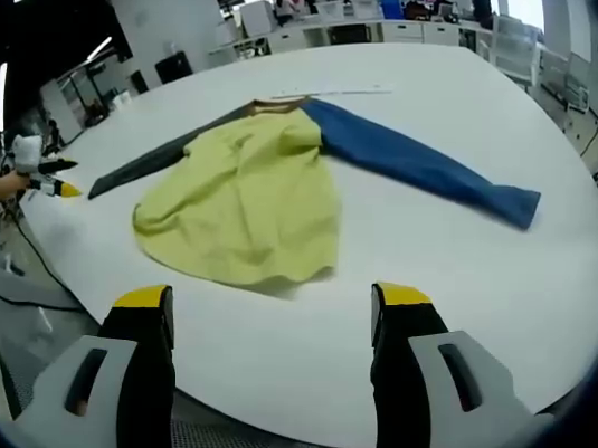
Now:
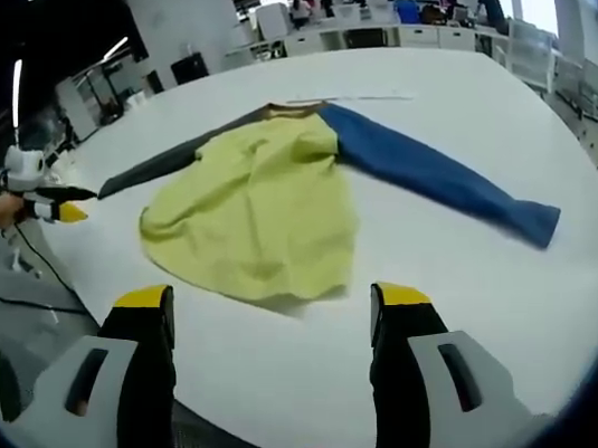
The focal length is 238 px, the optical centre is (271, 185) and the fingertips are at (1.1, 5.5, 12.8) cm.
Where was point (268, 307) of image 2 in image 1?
[261, 291]
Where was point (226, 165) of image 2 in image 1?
[214, 160]
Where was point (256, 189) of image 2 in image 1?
[244, 181]
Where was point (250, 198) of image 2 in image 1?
[239, 190]
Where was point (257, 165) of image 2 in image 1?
[244, 159]
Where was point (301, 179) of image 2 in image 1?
[287, 170]
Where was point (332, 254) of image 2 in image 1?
[319, 238]
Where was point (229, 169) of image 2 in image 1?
[217, 163]
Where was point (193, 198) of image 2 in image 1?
[184, 192]
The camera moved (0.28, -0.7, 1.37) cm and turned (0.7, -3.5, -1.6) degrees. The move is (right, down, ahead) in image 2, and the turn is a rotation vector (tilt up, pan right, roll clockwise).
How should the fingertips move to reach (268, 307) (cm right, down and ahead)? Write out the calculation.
Match in image 1: (261, 291)
Lens distortion: too large to triangulate
Estimated depth ≈ 19.0 cm
Right of the camera ≈ -0.3 cm
Down from the camera ≈ 10.9 cm
From the fingertips = (right, down, depth) − fingertips = (-0.3, 10.9, 19.0) − (1.1, 5.5, 12.8) = (-1.4, 5.4, 6.2) cm
Would closing now pinch that exact spot? no
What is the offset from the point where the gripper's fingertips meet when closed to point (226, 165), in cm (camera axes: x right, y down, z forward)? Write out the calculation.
Match in image 1: (214, 160)
Lens distortion: small
Corrected for the turn = (214, 160) rotated by (-0.7, 3.5, 1.6) degrees = (230, 162)
Shift in x = 230 − 226 = 4 px, too small to triangulate
Estimated depth ≈ 36.8 cm
Right of the camera ≈ -7.1 cm
Down from the camera ≈ -3.0 cm
From the fingertips = (right, down, depth) − fingertips = (-7.1, -3.0, 36.8) − (1.1, 5.5, 12.8) = (-8.2, -8.5, 24.0) cm
Would closing now pinch that exact spot? no
